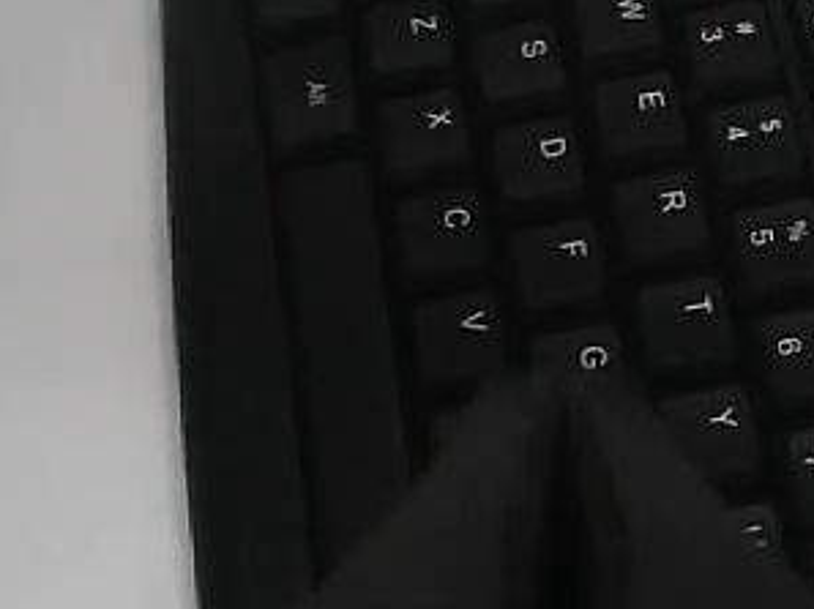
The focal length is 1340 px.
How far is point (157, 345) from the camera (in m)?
0.25
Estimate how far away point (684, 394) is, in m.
0.22
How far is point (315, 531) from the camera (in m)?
0.22
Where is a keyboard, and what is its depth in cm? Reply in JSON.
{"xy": [558, 50], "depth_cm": 24.4}
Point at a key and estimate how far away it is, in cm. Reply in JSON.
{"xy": [310, 86], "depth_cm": 24.3}
